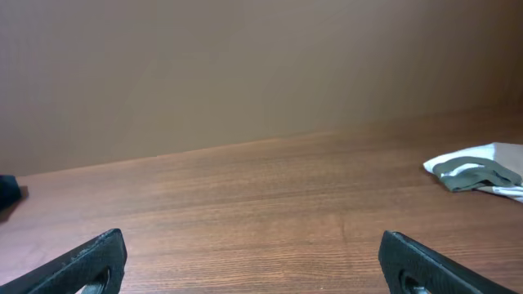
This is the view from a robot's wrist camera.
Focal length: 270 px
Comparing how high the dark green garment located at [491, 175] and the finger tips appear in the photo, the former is higher.
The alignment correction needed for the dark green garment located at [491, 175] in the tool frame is 11.7 inches to the right and 4.1 inches down.
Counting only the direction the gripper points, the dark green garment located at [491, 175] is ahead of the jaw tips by 8.7 inches.
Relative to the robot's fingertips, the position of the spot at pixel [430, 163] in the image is higher.
